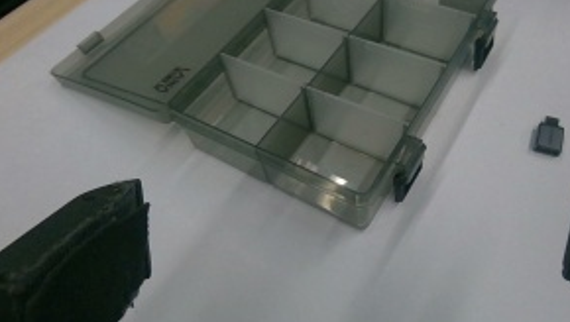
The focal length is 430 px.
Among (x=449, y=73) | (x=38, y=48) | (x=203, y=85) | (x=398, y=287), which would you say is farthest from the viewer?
(x=38, y=48)

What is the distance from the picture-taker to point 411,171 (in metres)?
0.22

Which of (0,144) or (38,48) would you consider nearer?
(0,144)

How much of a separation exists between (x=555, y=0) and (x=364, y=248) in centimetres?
25.5

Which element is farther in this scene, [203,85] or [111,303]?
[203,85]

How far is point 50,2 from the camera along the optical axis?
0.43 meters

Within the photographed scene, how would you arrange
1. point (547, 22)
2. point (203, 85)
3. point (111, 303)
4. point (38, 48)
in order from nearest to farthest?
point (111, 303), point (203, 85), point (547, 22), point (38, 48)

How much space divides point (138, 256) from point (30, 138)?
0.28 meters

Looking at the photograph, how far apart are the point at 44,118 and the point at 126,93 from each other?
0.229 feet

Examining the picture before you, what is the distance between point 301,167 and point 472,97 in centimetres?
14.0

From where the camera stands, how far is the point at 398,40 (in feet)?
0.99

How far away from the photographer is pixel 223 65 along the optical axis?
10.94 inches

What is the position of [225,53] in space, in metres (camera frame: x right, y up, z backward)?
(-0.036, 0.066, -0.269)

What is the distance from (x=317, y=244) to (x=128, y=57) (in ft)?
0.72

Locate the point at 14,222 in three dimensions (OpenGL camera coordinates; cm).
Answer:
(-16.6, -3.9, -27.6)

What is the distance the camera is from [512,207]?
0.23 metres

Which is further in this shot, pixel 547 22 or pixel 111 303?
pixel 547 22

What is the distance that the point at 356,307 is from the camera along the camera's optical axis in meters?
0.21

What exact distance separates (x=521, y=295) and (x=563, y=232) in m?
0.04

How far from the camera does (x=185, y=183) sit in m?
0.27

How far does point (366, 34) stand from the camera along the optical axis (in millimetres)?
286

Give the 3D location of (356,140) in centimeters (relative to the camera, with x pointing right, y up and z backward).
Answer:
(4.3, 1.2, -25.3)

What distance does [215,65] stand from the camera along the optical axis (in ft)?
0.90
